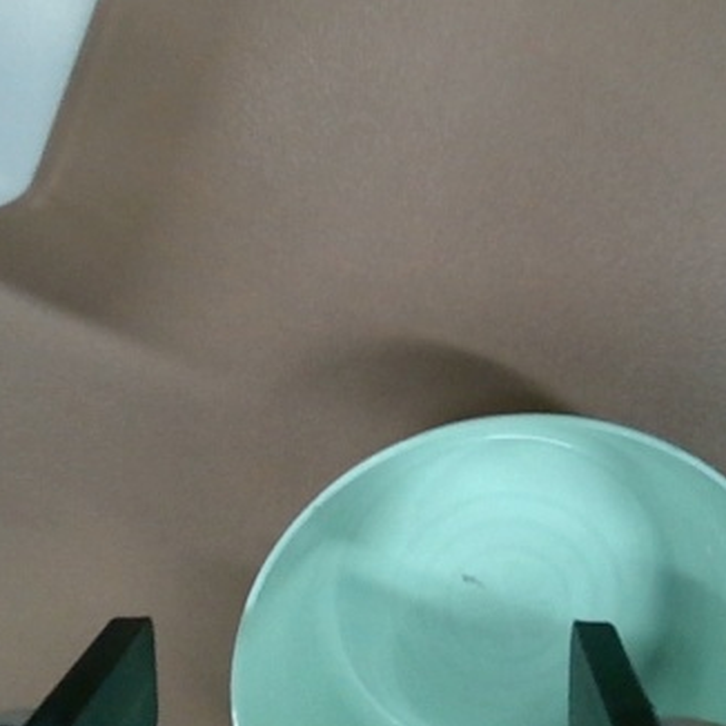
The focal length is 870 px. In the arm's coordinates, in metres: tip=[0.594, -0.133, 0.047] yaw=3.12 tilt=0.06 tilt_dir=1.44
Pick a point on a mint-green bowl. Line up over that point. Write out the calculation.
Mint-green bowl: at (404, 629)
Where the gripper would land: (373, 589)
Gap right in the picture: about 0.008 m
Gap up in the picture: about -0.011 m
Picture right, in the arm's axes = (cos(yaw), sin(yaw)) = (cos(3.12), sin(3.12)) = (-1.000, 0.022)
Picture up, in the arm's axes = (-sin(yaw), cos(yaw)) = (-0.022, -1.000)
Move = gap right * picture right + gap up * picture up = 0.008 * (-1.000, 0.022) + (-0.011) * (-0.022, -1.000) = (-0.008, 0.011) m
Goal = tip + move = (0.594, -0.133) + (-0.008, 0.011) = (0.586, -0.122) m
Length of the move = sqrt((-0.008)^2 + 0.011^2) = 0.014 m
Already lined up (within 0.02 m)? 0.014 < 0.02, so yes
